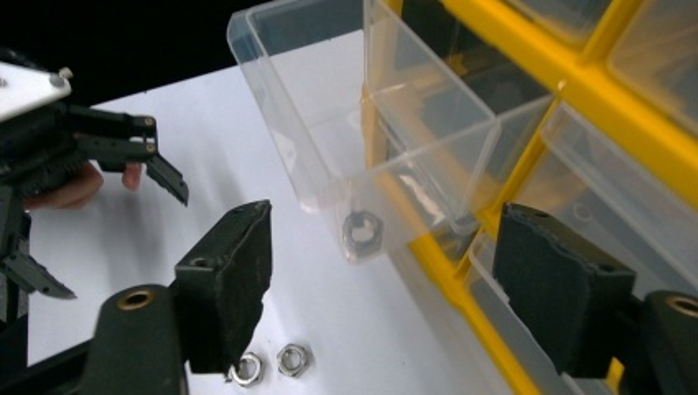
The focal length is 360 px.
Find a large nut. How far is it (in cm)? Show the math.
Location: (292, 357)
Opposite edges: (277, 360), (308, 360)
Size in the image = 308 - 277 = 31 px
Physical size ~ 2.3 cm
Distance from the camera = focal length * physical size / size in the image = 360 * 2.3 / 31 = 26.7 cm
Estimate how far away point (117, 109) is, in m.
0.43
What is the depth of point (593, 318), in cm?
6.9
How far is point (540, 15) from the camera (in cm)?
13.3
